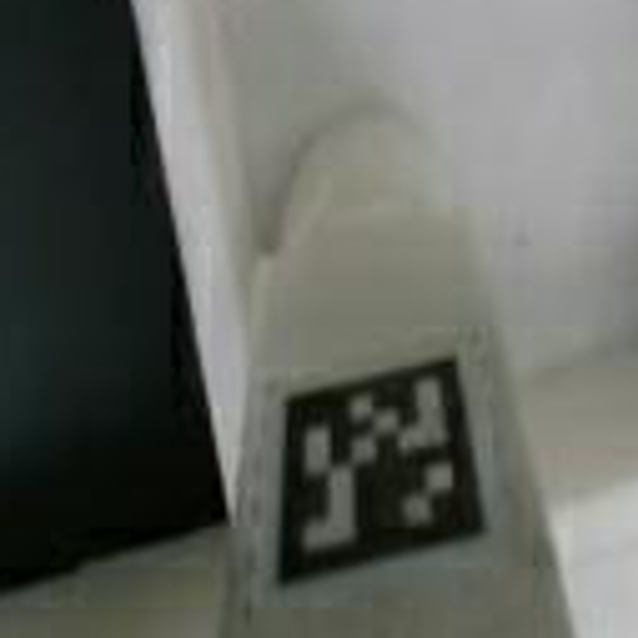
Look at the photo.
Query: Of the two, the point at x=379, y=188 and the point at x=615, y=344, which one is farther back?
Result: the point at x=615, y=344
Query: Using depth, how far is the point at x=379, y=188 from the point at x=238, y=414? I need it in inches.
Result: 1in
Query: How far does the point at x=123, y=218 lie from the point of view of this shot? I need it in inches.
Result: 6in
